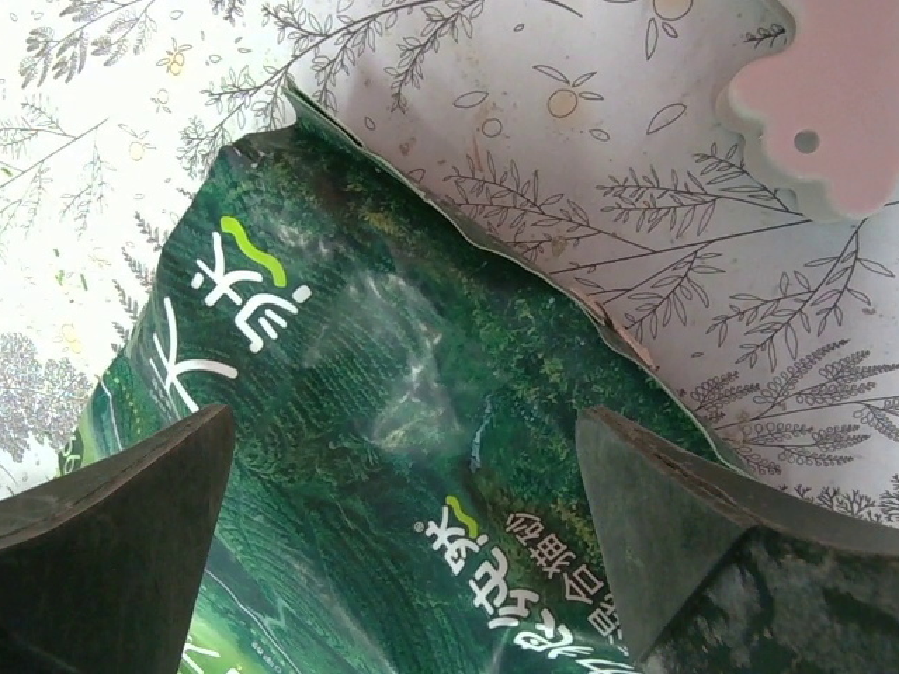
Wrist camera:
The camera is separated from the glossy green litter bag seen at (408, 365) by 6.8 inches.
